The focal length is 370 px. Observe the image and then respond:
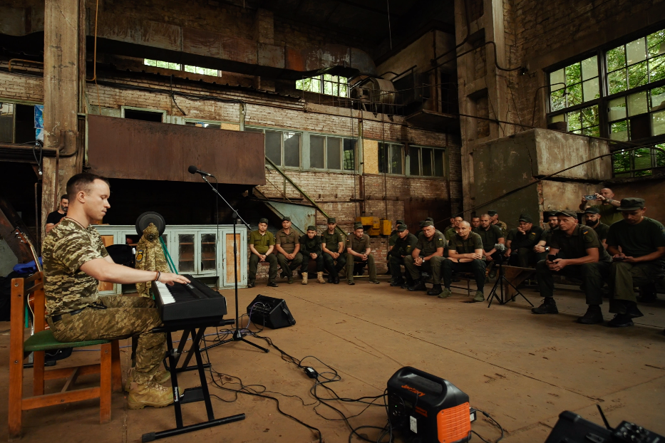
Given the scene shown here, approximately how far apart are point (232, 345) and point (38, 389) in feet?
5.32

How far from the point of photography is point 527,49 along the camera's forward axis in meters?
11.8

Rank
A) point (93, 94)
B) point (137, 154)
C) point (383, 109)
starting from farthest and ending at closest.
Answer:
point (383, 109) → point (93, 94) → point (137, 154)

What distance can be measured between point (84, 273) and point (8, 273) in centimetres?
871

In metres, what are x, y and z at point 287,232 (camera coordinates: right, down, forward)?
(-1.08, 0.27, 8.95)

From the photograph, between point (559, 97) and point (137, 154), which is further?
point (559, 97)

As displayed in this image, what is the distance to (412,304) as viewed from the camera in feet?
18.9

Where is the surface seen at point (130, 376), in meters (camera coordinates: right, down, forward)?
(-1.39, 1.07, 2.56)

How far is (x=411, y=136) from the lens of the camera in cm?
1371

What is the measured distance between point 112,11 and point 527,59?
13.1m

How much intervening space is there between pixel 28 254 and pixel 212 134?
162 inches

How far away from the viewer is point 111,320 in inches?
88.0

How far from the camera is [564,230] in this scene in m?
5.12

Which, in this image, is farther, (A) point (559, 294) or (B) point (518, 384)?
(A) point (559, 294)

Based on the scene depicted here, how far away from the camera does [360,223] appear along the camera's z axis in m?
8.88

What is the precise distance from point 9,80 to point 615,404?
12.1m

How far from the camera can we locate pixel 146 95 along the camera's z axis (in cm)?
1011

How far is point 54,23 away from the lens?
6.48 metres

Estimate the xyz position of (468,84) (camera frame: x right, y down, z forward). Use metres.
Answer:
(4.64, -4.68, 12.64)

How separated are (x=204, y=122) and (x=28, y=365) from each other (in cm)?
855

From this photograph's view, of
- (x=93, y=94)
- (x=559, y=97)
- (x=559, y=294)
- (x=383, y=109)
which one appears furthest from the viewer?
(x=383, y=109)

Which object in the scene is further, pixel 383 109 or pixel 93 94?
pixel 383 109

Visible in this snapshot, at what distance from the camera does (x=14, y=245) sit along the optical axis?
6391 millimetres
